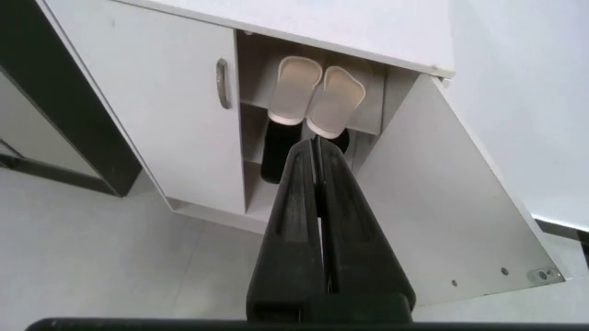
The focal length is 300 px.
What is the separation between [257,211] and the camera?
0.868 m

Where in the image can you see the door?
[442,202]

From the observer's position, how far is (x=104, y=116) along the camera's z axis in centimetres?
85.1

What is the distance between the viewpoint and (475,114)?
678 mm

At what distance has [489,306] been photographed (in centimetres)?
94.2

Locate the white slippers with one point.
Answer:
[333,97]

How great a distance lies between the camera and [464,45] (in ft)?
1.820
